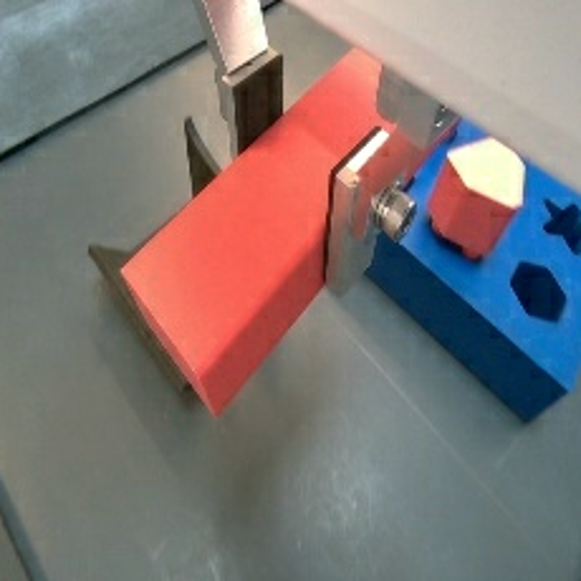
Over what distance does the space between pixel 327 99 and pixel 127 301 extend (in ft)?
0.640

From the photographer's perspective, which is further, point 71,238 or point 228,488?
point 71,238

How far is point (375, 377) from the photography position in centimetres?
31.6

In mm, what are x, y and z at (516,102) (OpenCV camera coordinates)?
(36, -23, 64)

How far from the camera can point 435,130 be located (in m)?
0.102

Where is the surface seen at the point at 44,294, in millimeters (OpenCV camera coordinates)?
(-205, 2, 320)

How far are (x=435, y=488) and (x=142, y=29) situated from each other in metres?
0.449

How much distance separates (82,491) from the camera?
10.27 inches

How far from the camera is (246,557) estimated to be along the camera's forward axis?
0.834 ft

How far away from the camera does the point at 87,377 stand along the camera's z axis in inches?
11.59

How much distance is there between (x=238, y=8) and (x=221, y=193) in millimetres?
49

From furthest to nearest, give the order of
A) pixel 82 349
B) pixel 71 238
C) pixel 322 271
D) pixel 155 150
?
pixel 155 150, pixel 71 238, pixel 82 349, pixel 322 271

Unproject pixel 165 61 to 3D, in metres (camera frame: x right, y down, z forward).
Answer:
(-0.144, -0.198, 0.451)

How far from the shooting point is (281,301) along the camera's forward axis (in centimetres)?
13.0

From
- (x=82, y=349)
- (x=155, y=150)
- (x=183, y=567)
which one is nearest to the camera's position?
(x=183, y=567)

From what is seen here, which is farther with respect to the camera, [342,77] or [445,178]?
[445,178]

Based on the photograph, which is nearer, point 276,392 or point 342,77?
point 342,77

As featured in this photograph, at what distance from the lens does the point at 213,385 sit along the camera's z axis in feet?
0.392

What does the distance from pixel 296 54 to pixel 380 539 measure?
16.33 inches

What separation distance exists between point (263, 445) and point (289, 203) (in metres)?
0.187

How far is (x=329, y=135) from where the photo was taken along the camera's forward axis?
14.6cm

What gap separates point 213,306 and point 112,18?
0.409 meters

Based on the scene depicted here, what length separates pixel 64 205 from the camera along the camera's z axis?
360 millimetres
